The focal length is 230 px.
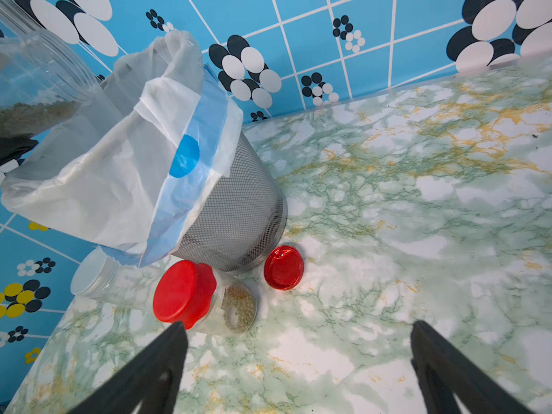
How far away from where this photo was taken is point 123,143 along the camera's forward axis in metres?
0.193

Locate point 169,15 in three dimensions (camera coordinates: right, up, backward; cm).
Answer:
(-22.8, 38.5, -50.6)

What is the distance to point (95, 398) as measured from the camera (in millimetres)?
67

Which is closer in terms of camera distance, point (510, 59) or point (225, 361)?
point (225, 361)

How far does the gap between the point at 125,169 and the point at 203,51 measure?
0.469m

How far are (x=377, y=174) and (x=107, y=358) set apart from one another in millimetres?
569

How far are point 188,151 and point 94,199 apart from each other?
97 mm

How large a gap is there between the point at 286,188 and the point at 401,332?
28.4 centimetres

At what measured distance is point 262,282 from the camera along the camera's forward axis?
1.236ft

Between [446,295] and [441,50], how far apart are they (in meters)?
0.408

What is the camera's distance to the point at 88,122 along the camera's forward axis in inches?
13.24

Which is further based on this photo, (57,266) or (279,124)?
(57,266)

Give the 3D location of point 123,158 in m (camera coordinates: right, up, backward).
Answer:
(-0.124, 0.037, -0.198)

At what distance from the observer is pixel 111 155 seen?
0.194 m

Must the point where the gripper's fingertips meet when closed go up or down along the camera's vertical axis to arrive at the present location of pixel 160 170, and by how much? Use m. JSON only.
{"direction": "up", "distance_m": 0.079}

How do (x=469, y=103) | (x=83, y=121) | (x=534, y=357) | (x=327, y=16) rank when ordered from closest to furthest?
(x=534, y=357)
(x=83, y=121)
(x=469, y=103)
(x=327, y=16)

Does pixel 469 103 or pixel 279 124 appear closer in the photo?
pixel 469 103

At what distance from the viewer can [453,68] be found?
41.4 centimetres

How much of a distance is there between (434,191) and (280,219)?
23.8cm

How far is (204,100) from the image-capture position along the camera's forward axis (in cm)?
20.9

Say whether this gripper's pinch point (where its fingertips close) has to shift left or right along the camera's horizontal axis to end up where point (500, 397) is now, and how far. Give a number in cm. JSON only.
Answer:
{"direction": "right", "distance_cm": 4.8}

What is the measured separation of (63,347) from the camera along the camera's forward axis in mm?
521

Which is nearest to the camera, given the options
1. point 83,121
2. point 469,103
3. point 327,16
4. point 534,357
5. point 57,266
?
point 534,357

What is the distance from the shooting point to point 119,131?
0.190 meters

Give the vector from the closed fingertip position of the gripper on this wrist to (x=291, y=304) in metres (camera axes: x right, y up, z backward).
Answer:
(0.016, -0.082, -0.240)

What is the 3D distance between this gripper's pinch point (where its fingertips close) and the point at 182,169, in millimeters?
138

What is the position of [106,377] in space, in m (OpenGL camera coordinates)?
(-0.289, -0.273, -0.426)
